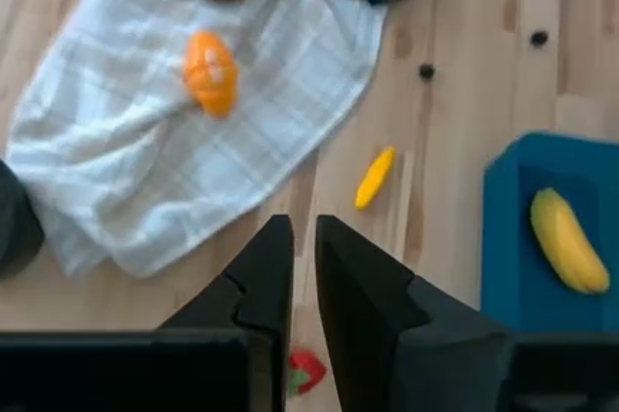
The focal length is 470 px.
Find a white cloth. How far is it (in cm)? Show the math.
Pixel: (140, 170)
Edge pixels: (64, 28), (293, 167)
Size in pixels = sqrt((293 - 64)**2 + (167 - 28)**2) = 268 px
Real size ~ 23.9 cm
Depth = focal length * real size / size in pixels = 470 * 23.9 / 268 = 41.9 cm
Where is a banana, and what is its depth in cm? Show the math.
Pixel: (566, 246)
Edge pixels: (547, 255), (584, 234)
Size in pixels = sqrt((584 - 547)**2 + (255 - 234)**2) = 43 px
Real size ~ 3.5 cm
Depth = focal length * real size / size in pixels = 470 * 3.5 / 43 = 38.3 cm
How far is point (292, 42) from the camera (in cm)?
44.7
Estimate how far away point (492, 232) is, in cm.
39.4
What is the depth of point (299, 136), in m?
0.43
